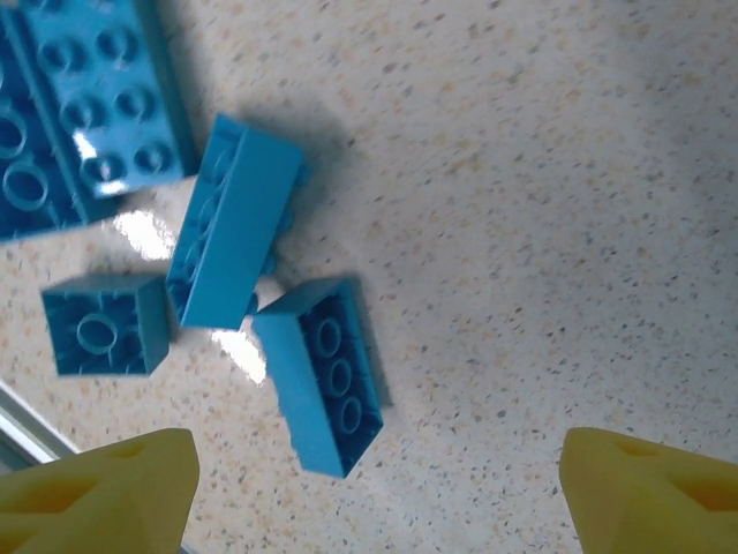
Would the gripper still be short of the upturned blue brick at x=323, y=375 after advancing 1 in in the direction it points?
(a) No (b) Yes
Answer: (b) Yes
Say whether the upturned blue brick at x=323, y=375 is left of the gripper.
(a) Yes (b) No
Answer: (a) Yes
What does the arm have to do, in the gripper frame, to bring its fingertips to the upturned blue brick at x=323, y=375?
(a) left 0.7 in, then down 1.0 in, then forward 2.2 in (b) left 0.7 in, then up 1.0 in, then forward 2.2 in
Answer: (a) left 0.7 in, then down 1.0 in, then forward 2.2 in
